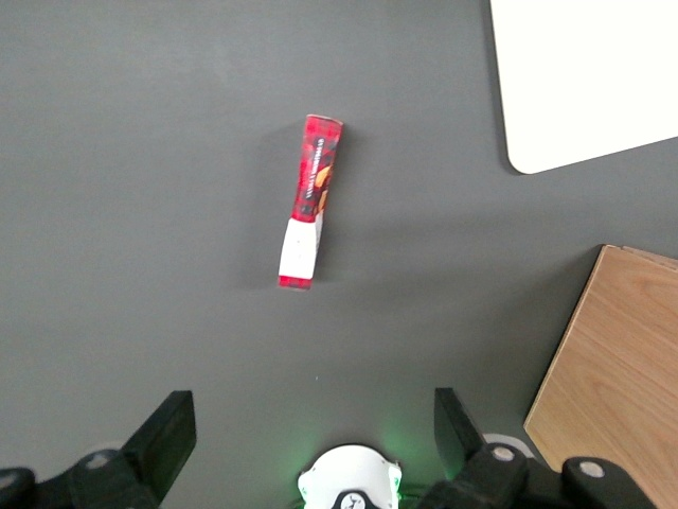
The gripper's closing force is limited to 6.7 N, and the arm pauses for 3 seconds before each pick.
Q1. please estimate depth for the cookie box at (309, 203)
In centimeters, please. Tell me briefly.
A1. Somewhere near 48.8 centimeters.

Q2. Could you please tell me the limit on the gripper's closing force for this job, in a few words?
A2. 6.7 N

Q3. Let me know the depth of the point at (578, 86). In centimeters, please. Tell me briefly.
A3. Roughly 56.2 centimeters.

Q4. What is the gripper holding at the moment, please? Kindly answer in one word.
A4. Nothing

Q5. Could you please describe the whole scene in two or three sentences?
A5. A slim red and white package with a tartan pattern lies on a plain grey surface. A white flat object with a rounded corner is at the upper right, and a wooden object with a light brown grain is at the lower right. Black gripper fingers and a white rounded part with a green glow appear along the bottom edge.

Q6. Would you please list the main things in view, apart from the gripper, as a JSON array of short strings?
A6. ["red and white tartan package", "white flat object with a rounded corner", "wooden object", "grey surface"]

